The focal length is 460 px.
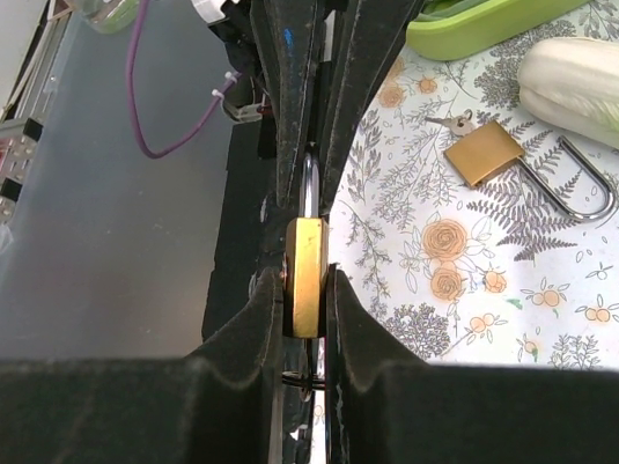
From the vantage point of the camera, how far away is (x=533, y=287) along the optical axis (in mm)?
368

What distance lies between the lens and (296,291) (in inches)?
4.64

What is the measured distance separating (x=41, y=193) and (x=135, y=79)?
0.222m

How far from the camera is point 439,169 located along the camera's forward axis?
0.437 metres

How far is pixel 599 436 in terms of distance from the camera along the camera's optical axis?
1.22 inches

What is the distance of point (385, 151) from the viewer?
0.467m

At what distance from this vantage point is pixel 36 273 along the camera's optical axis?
24.24 inches

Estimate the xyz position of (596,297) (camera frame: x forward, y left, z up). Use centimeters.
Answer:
(34.9, -22.2, -5.1)

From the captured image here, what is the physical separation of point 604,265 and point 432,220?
0.464 feet

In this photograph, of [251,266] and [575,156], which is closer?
[575,156]

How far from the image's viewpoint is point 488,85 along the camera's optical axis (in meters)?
0.448

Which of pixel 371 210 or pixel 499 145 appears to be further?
pixel 371 210

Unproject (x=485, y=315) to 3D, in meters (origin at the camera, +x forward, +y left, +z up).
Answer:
(0.376, -0.145, -0.069)

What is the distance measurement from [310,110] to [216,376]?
108 millimetres

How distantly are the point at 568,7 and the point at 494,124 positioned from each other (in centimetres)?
14.4

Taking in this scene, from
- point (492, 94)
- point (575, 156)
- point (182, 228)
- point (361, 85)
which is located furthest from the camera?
point (182, 228)

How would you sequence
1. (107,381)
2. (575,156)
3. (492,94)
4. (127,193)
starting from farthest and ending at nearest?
(127,193) → (492,94) → (575,156) → (107,381)

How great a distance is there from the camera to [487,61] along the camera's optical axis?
0.458 m

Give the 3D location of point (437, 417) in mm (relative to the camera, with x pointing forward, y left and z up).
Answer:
(32, -9, -13)

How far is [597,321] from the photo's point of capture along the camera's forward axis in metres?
0.343

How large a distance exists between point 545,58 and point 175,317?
0.433 metres

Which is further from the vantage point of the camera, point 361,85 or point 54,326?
point 54,326

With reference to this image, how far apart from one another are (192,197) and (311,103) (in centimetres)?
43.9
